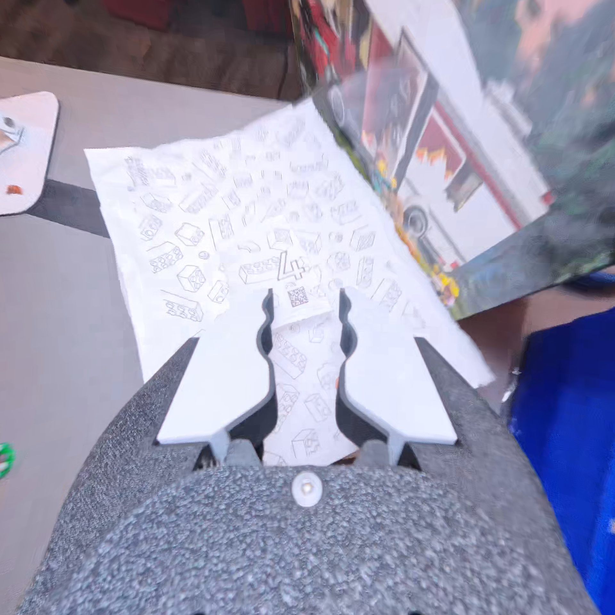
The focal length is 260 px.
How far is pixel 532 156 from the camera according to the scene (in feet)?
0.255

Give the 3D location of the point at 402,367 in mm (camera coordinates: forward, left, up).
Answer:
(81, -30, -19)

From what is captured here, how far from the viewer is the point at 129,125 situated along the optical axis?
299mm

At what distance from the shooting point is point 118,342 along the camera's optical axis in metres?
0.253

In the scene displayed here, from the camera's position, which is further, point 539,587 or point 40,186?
point 40,186

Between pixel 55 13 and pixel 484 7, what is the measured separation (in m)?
2.482

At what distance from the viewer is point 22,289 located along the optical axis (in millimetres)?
282

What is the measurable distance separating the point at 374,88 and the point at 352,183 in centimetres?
6.2

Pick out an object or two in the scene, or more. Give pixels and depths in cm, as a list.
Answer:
- blue bin [565, 416]: 15.9 cm
- printed toy set box [466, 150]: 9.9 cm

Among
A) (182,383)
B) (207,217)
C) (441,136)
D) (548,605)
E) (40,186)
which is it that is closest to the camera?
(548,605)

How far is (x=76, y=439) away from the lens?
0.240 m

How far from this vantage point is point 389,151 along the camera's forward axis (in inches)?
5.82

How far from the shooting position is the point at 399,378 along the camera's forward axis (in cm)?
7.7

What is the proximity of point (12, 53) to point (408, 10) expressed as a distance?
242.9 centimetres

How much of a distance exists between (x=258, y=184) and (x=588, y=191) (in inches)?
7.15

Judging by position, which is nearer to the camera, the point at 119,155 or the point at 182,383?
the point at 182,383

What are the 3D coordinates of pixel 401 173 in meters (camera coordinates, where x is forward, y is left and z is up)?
(0.147, -0.053, 0.076)

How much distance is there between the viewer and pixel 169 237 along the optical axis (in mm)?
167
